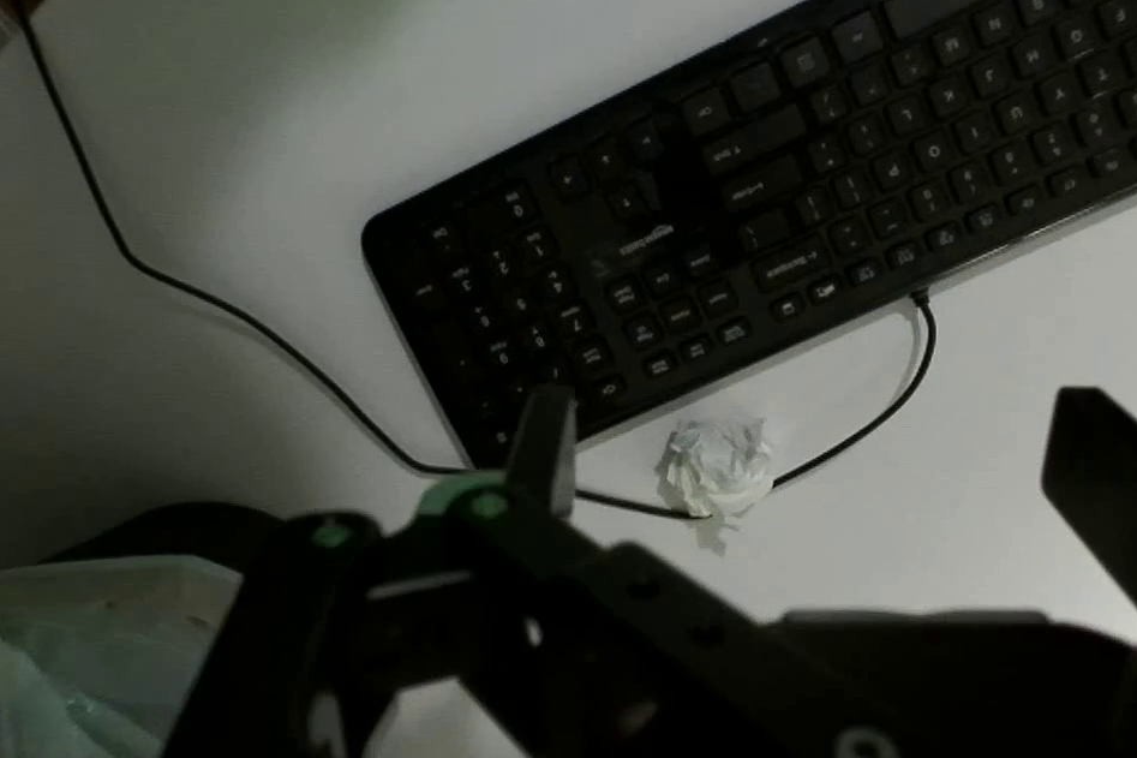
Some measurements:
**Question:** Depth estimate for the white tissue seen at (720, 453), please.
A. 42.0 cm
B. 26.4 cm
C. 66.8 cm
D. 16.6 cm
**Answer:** A. 42.0 cm

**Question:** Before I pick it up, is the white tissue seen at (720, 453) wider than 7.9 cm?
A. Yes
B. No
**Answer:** B. No

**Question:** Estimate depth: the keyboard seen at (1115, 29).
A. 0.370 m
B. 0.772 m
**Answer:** A. 0.370 m

